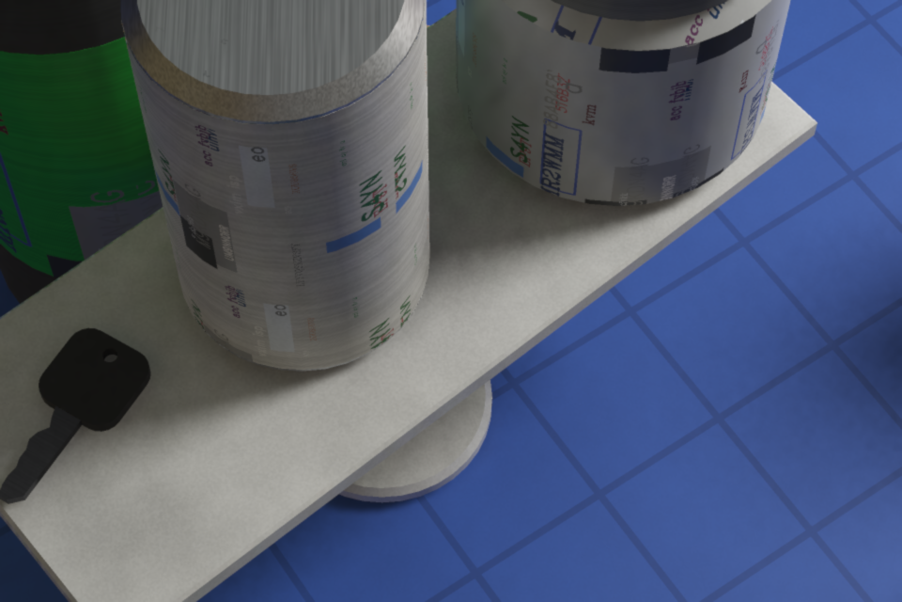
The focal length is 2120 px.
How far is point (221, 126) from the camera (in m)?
0.447
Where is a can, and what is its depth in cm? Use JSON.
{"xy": [289, 167], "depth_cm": 45.8}
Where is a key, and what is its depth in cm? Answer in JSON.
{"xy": [79, 402], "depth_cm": 53.8}
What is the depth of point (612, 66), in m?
0.509
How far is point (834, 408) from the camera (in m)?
0.648
